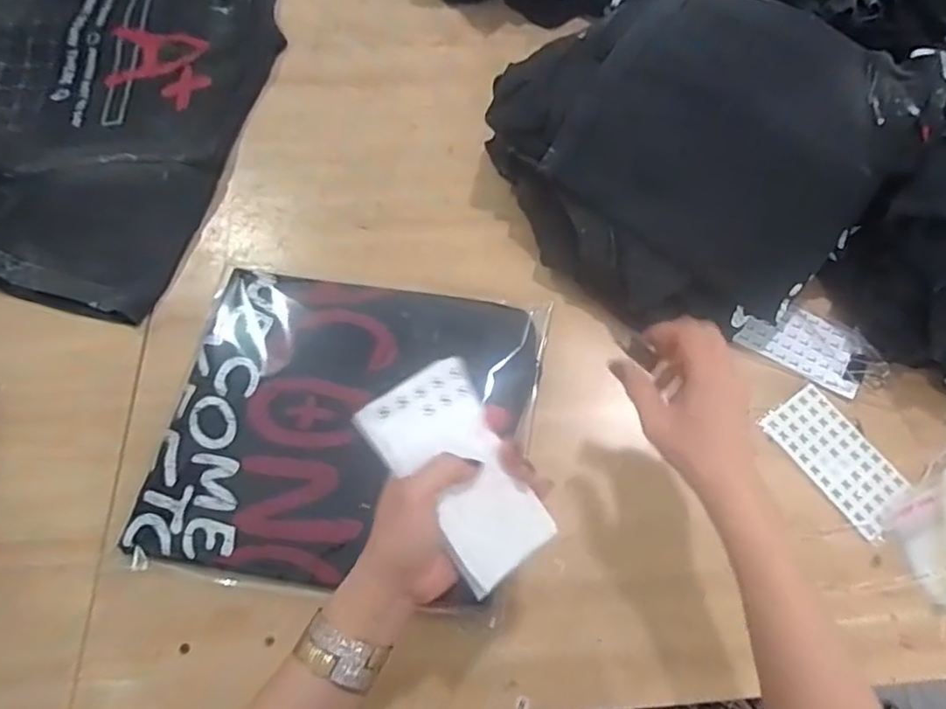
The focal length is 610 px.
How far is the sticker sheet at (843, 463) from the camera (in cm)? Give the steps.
Opposite edges: (764, 415), (881, 539)
Physical size ~ 15.9 cm
Size in the image = sqrt((881 - 764)**2 + (539 - 415)**2) = 170 px
Distance = focal length * physical size / size in the image = 610 * 15.9 / 170 = 57.1 cm
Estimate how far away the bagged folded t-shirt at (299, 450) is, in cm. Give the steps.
Opposite edges: (186, 379), (526, 434)
Physical size ~ 31.4 cm
Size in the image = sqrt((526 - 186)**2 + (434 - 379)**2) = 344 px
Distance = focal length * physical size / size in the image = 610 * 31.4 / 344 = 55.7 cm
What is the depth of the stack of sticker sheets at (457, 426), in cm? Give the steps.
Opposite edges: (402, 381), (526, 558)
Physical size ~ 14.2 cm
Size in the image = sqrt((526 - 402)**2 + (558 - 381)**2) = 216 px
Distance = focal length * physical size / size in the image = 610 * 14.2 / 216 = 40.1 cm
